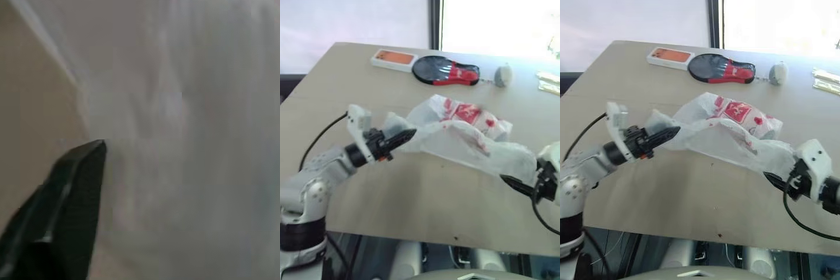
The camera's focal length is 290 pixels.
depth to the spot at <19, 216>: 6.9 cm
sensor-to-spot at <24, 212> distance: 6.9 cm
how much farther the spot at <97, 144> is than the spot at <53, 200>: 2.9 cm
the spot at <41, 213> depth from viewpoint: 6.8 cm
camera depth of the spot at <86, 173>: 8.4 cm
Distance (the spot at <53, 200>, the spot at <24, 212>): 0.7 cm
the spot at <66, 167> ↔ the spot at <97, 144> distance: 2.2 cm
